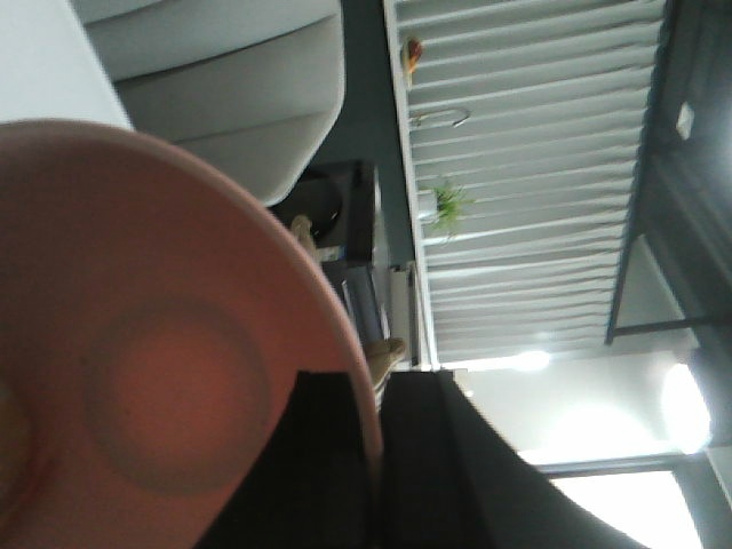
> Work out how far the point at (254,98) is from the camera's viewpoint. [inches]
39.7 in.
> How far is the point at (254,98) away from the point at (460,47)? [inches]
60.4 in.
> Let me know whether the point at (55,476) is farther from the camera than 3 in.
Yes.
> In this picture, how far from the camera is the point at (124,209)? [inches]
5.5 in.
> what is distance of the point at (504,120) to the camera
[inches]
97.1 in.
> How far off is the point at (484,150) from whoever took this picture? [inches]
101.0 in.
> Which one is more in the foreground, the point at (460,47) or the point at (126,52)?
The point at (126,52).
